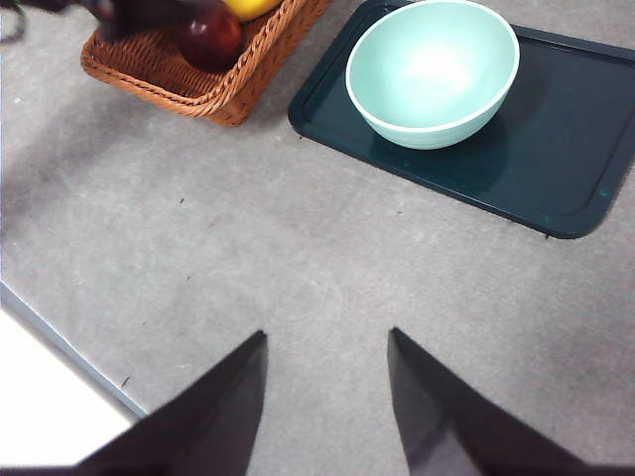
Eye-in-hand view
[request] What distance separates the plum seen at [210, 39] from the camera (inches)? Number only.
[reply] 16.1
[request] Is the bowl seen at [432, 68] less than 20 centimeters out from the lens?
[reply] Nope.
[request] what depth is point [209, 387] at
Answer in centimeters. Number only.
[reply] 9.0
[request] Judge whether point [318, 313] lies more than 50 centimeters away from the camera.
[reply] Nope.
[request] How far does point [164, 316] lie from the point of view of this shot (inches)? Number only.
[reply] 14.2
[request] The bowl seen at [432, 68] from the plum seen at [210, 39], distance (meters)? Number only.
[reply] 0.200
